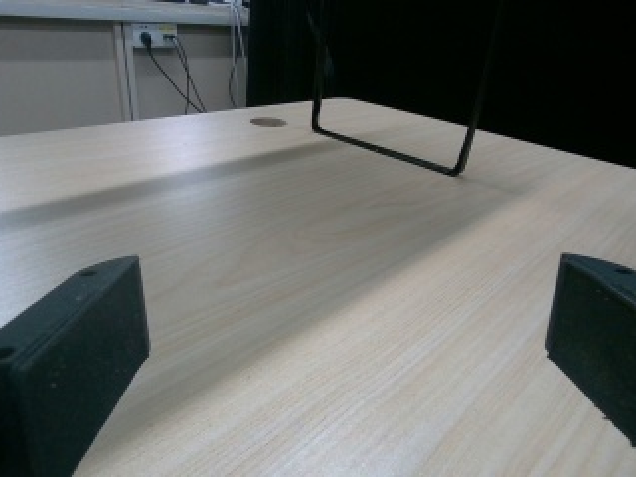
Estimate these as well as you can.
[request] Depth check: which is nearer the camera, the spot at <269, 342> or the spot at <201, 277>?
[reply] The spot at <269, 342>
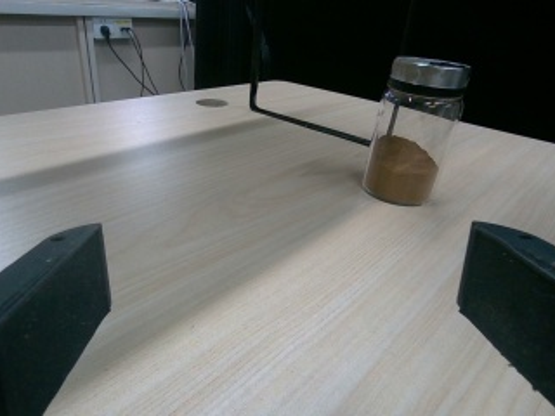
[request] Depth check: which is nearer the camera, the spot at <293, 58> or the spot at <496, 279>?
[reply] The spot at <496, 279>
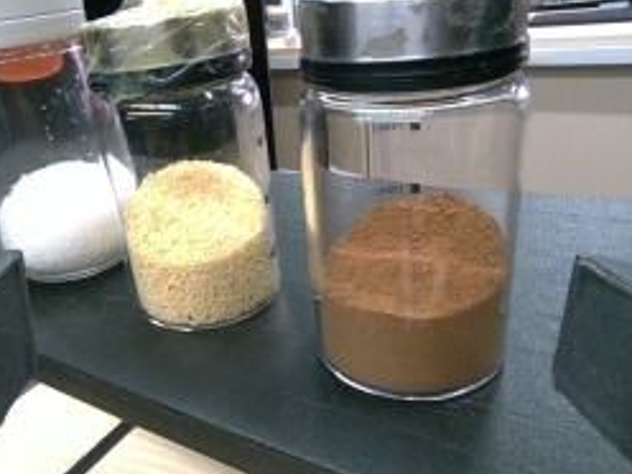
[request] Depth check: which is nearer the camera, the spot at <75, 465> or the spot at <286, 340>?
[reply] The spot at <286, 340>
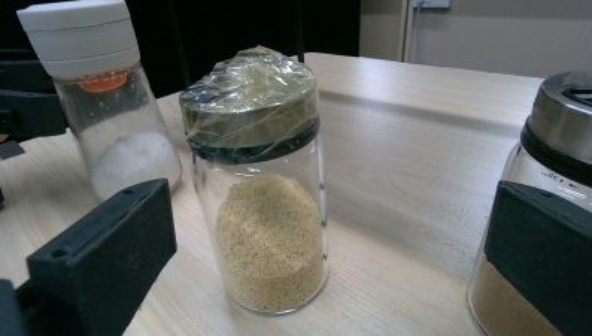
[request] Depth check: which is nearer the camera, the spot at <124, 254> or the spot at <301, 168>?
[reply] The spot at <124, 254>
